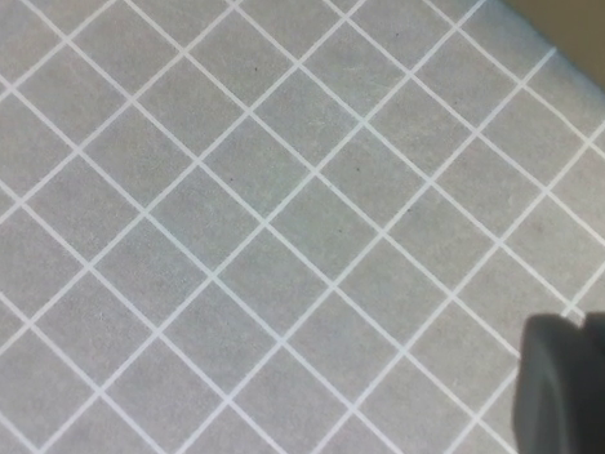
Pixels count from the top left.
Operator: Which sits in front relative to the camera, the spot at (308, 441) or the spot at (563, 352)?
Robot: the spot at (563, 352)
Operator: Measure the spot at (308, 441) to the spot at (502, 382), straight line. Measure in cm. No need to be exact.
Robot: 10cm
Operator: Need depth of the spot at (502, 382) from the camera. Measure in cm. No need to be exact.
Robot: 40cm
